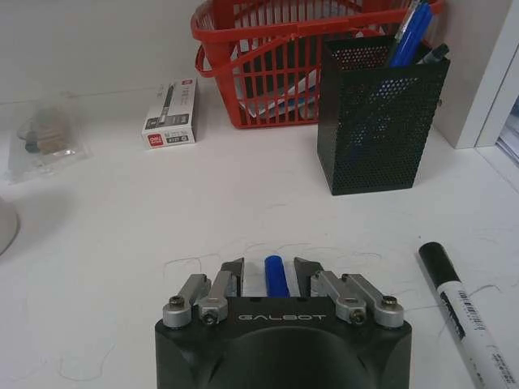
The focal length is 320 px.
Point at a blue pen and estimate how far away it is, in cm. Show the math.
Location: (276, 275)
Opposite edges: (265, 278), (286, 275)
Size in the image = sqrt((286 - 265)^2 + (278 - 275)^2) = 21 px
Physical size: about 1.4 cm
Distance from the camera = focal length * physical size / size in the image = 320 * 1.4 / 21 = 21.3 cm
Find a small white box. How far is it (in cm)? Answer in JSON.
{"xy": [171, 113], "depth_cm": 38.1}
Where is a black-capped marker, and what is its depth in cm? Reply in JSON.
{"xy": [462, 311], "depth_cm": 18.1}
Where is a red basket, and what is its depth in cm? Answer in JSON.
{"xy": [268, 73], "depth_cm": 32.0}
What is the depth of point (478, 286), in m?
0.204
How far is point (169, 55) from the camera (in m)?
0.475
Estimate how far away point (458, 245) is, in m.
0.229
